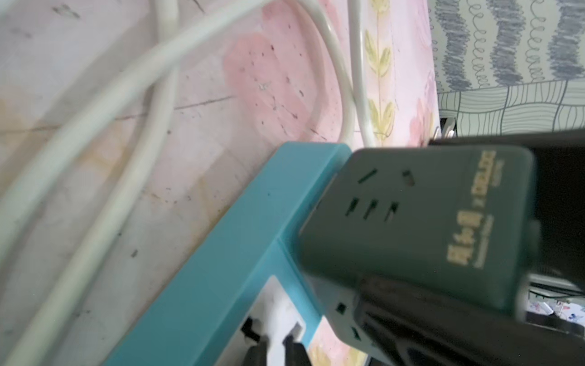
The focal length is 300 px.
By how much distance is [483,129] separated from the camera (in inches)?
18.84

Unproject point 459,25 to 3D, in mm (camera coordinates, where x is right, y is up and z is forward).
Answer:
(217, 193, 416)

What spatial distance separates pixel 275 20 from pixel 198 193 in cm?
8.7

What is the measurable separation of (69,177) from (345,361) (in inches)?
8.67

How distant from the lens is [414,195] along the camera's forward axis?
0.088 metres

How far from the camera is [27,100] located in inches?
2.88

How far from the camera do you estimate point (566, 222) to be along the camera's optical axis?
108 millimetres

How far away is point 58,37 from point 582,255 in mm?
178

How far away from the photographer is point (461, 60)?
438 mm

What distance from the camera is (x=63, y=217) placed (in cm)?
8.0

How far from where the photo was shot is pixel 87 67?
0.274ft

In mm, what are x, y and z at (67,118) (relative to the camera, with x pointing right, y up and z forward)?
(-62, 17, 80)

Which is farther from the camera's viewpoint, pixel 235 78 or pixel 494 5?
pixel 494 5

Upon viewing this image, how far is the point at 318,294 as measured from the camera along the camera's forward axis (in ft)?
0.352

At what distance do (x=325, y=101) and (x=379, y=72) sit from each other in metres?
0.090

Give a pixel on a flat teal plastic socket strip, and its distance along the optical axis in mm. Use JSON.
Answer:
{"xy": [148, 349], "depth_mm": 88}

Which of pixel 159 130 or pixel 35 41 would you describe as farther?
pixel 159 130

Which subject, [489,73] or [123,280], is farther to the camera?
[489,73]
